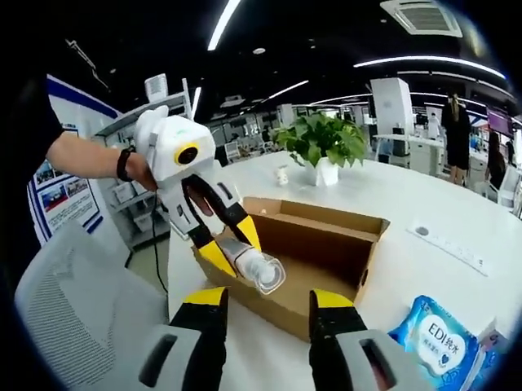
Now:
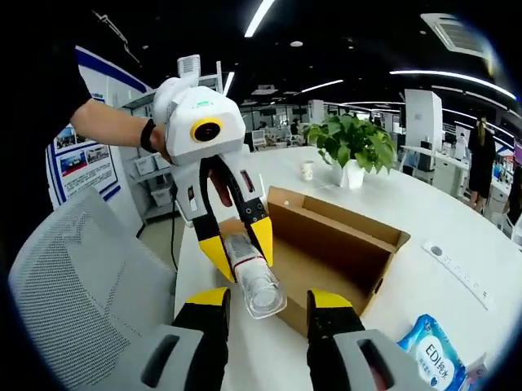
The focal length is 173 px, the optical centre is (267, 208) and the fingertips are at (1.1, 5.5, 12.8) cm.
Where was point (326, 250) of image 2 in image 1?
[308, 250]
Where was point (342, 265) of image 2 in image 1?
[327, 263]
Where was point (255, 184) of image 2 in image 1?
[233, 192]
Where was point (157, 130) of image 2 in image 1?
[131, 160]
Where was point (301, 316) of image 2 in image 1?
[296, 319]
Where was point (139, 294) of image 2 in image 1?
[135, 320]
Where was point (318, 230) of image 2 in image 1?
[298, 233]
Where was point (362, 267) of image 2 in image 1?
[346, 261]
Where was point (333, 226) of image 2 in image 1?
[313, 226]
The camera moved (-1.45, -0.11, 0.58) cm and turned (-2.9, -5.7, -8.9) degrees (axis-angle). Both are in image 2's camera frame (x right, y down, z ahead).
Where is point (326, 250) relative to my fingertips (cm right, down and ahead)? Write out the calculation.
In image 1: (308, 250)
Lens distortion: small
Without the rotation = (308, 250) rotated by (2.9, 5.7, 8.9) degrees = (319, 249)
Parallax in x = 319 - 326 = -7 px, too small to triangulate
Depth ~ 31.6 cm
Right of the camera ~ 11.5 cm
Down from the camera ~ 8.1 cm
Offset = (right, down, depth) - fingertips = (11.5, 8.1, 31.6) - (1.1, 5.5, 12.8) = (10.4, 2.6, 18.8) cm
Would the fingertips close on that exact spot? no
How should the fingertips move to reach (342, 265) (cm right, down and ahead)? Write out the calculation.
In image 1: (327, 263)
Lens distortion: too large to triangulate
Depth ~ 29.2 cm
Right of the camera ~ 14.2 cm
Down from the camera ~ 10.8 cm
Offset = (right, down, depth) - fingertips = (14.2, 10.8, 29.2) - (1.1, 5.5, 12.8) = (13.1, 5.3, 16.4) cm
Would the fingertips close on that exact spot? no
